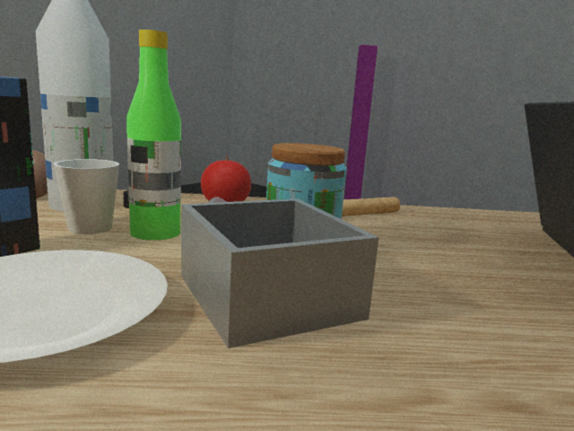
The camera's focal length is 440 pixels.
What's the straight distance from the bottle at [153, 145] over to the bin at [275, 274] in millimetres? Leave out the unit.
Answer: 256
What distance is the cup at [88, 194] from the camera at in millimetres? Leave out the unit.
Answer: 502
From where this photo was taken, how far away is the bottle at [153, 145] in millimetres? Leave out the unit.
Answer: 486
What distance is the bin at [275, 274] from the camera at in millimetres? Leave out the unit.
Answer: 307
